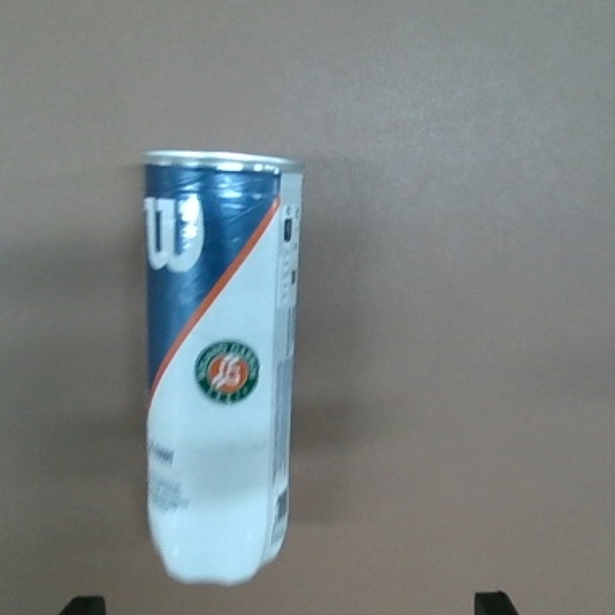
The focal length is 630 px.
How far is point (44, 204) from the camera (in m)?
0.329
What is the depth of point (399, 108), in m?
0.320
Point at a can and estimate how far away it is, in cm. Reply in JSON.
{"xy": [223, 212], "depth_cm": 27.3}
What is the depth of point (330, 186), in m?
0.331
